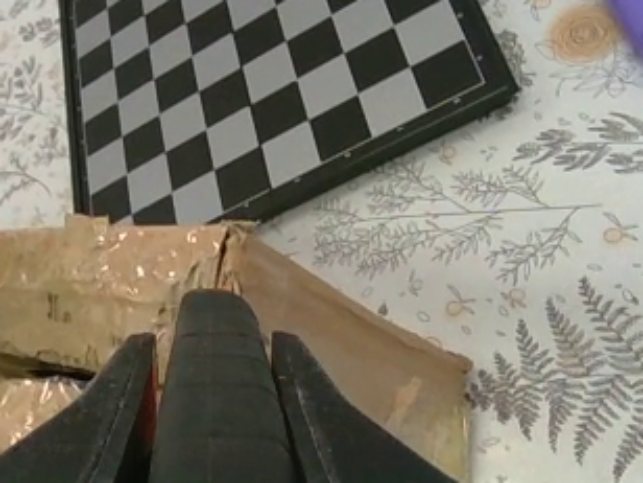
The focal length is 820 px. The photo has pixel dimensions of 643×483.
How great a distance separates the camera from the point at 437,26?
510mm

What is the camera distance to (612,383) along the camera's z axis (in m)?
0.407

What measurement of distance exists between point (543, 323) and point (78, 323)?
24.7 cm

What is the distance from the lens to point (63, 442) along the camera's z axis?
92 mm

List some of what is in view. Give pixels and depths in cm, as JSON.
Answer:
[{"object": "cutter", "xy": [220, 452], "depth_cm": 9.6}, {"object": "box", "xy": [59, 283], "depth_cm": 29.4}]

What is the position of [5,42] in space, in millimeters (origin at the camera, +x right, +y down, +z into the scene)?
(-308, -194, 770)

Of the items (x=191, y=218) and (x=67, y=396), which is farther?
(x=191, y=218)

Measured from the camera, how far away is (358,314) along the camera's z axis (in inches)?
12.62

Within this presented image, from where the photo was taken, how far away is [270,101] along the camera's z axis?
549mm

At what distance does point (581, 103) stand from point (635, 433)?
0.182 m

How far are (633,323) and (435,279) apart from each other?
0.104 meters

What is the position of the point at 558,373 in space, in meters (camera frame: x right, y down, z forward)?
(0.115, 0.065, 0.419)

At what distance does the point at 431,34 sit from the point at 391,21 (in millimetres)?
31

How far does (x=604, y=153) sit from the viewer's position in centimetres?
45.3

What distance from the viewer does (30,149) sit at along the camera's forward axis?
68.7cm

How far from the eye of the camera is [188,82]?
0.592 m

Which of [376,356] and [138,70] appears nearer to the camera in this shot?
[376,356]

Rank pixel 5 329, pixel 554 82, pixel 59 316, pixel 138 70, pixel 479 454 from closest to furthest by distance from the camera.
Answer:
pixel 59 316 < pixel 5 329 < pixel 479 454 < pixel 554 82 < pixel 138 70
